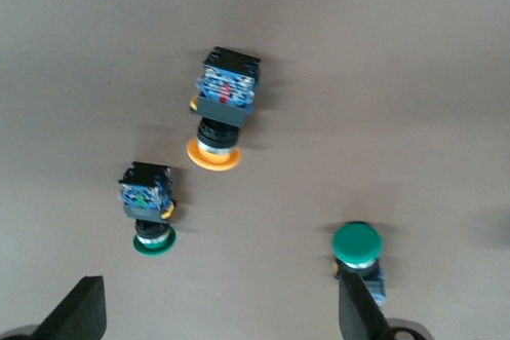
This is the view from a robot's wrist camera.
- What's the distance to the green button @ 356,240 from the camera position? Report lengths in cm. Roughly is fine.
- ~31 centimeters
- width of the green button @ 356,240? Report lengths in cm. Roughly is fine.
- ~4 centimeters
